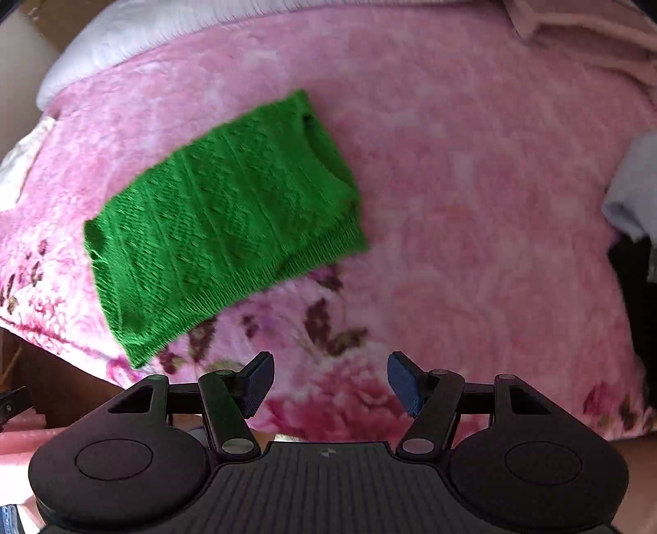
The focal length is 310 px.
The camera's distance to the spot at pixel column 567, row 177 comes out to 325 millimetres.
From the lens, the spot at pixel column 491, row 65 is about 379 millimetres away.
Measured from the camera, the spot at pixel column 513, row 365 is 295 millimetres away.
